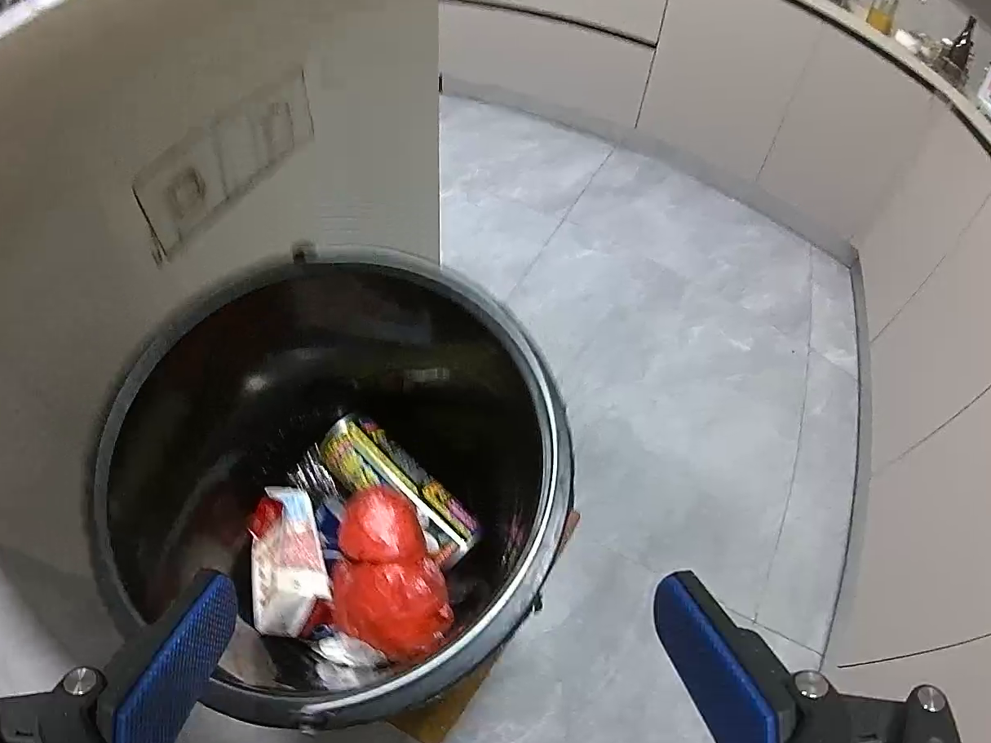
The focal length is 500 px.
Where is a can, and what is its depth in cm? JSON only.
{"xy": [363, 458], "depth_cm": 36.1}
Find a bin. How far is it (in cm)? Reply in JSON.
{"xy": [245, 381], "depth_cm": 31.7}
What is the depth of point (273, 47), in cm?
29.5
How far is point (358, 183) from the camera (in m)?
0.506
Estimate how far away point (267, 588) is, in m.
0.329
